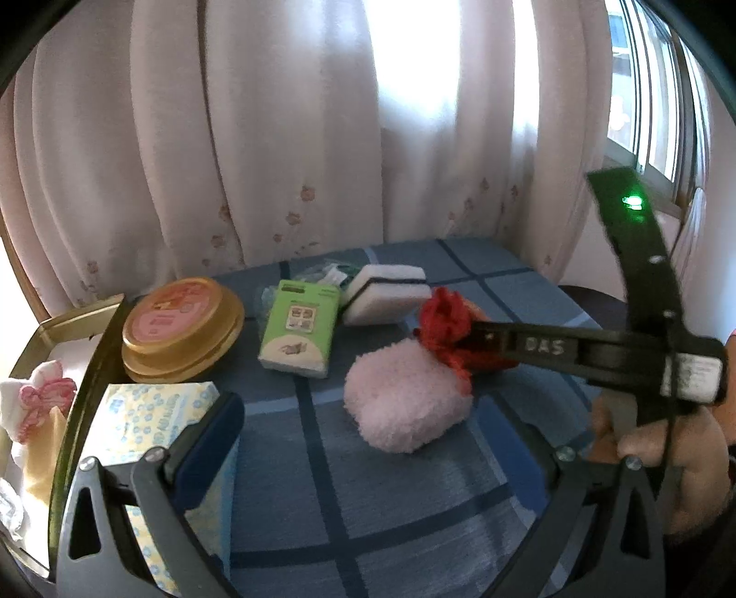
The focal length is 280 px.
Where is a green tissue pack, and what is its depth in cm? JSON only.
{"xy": [297, 337], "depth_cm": 19.0}
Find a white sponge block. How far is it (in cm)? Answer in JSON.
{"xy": [384, 293], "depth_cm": 19.7}
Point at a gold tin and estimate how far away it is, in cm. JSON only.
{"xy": [180, 329], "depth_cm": 17.0}
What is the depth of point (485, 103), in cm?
25.5
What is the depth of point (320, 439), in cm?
16.2
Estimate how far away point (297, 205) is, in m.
0.305
